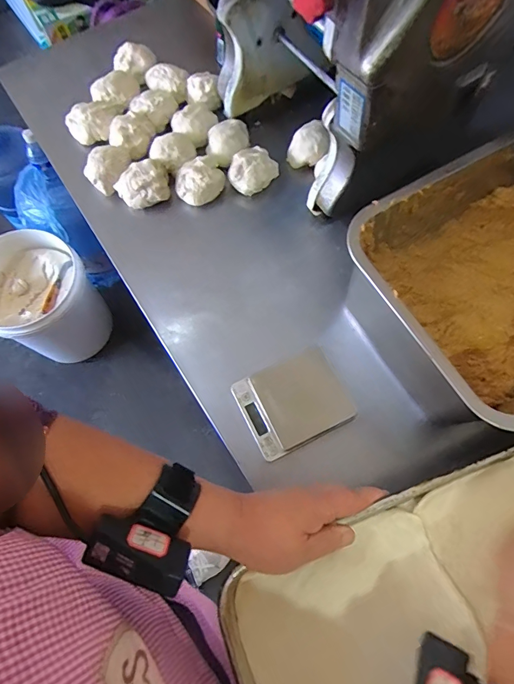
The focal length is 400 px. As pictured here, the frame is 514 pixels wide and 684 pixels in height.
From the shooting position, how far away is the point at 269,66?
1.984ft

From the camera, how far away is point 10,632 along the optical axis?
20.2 cm

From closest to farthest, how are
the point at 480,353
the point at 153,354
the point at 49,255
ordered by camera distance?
the point at 480,353, the point at 49,255, the point at 153,354

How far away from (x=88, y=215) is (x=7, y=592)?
1.690 feet

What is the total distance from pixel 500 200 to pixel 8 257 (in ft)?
3.88

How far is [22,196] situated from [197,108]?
692 mm

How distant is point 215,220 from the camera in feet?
1.97

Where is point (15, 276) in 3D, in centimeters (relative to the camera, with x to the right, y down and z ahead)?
(-66.7, -18.0, 111.8)

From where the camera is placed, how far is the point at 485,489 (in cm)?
38.3

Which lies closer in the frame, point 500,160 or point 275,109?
point 500,160

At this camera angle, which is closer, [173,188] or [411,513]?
[411,513]

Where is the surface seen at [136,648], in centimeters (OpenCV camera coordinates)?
(-8.0, 20.3, 26.8)

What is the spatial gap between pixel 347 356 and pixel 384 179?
0.819ft

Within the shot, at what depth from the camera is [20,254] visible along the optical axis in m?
1.14

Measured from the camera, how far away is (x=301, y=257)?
591 millimetres

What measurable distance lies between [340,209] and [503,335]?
261 mm

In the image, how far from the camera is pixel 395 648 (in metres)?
0.34

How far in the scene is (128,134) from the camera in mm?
611

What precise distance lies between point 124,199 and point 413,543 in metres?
0.56

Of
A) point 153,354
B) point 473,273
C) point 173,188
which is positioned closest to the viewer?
point 473,273

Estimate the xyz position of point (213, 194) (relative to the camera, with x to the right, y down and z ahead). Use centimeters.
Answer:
(-6.4, -22.0, 60.1)

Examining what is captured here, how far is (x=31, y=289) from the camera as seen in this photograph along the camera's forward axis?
1.11 meters

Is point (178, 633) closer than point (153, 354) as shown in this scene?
Yes
